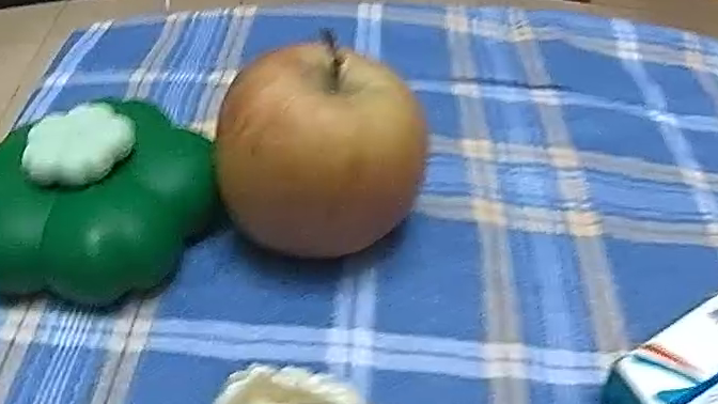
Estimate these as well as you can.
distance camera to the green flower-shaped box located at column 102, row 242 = 0.191 m.
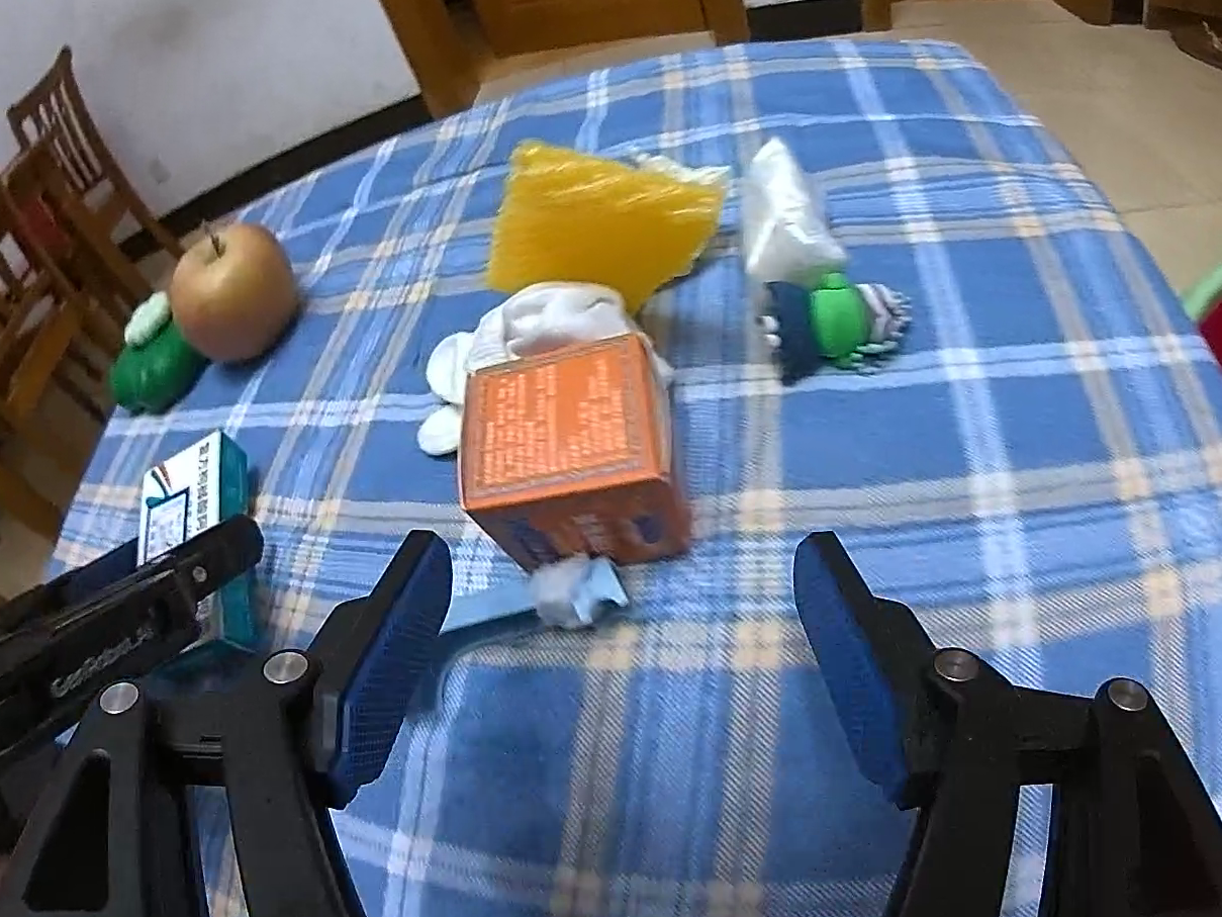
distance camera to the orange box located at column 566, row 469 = 0.139 m.
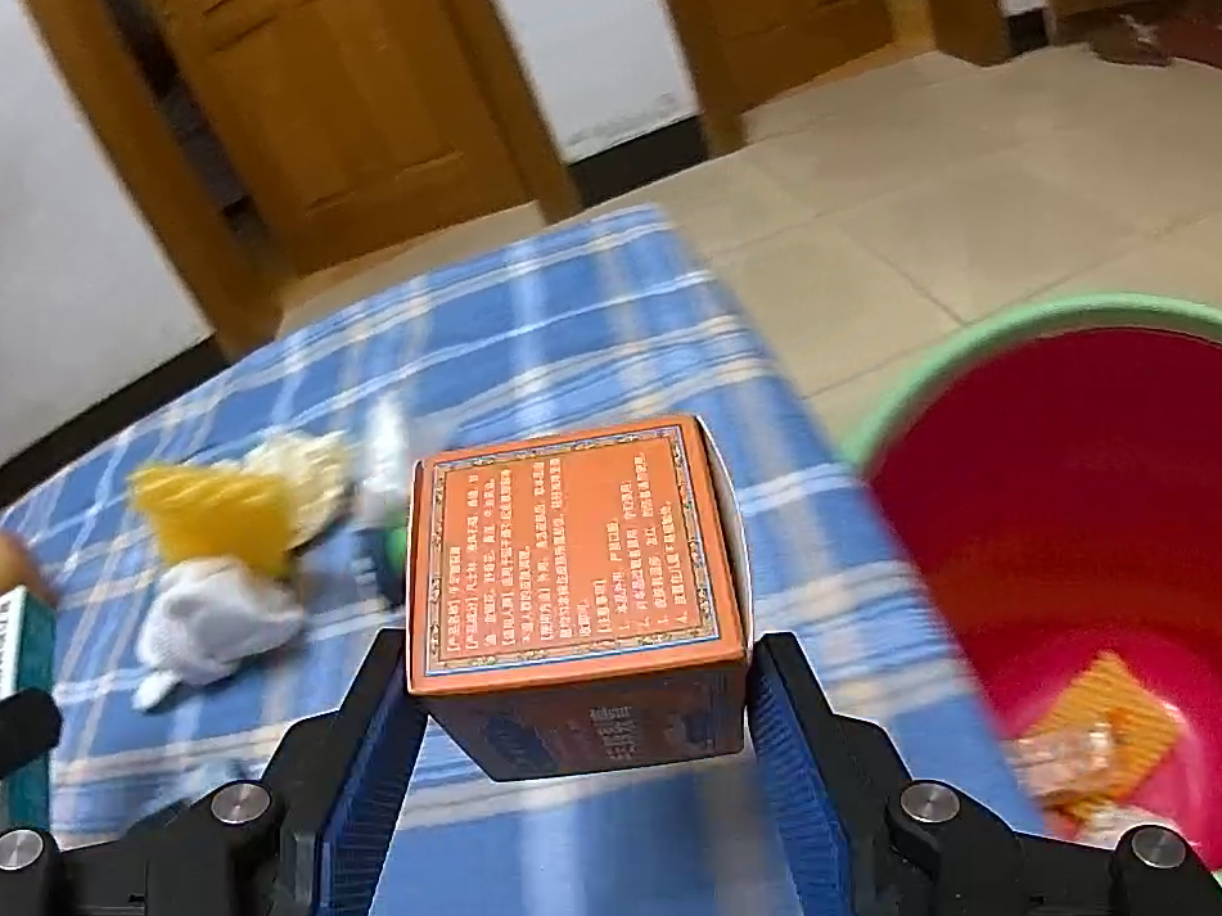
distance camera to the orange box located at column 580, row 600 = 0.108 m.
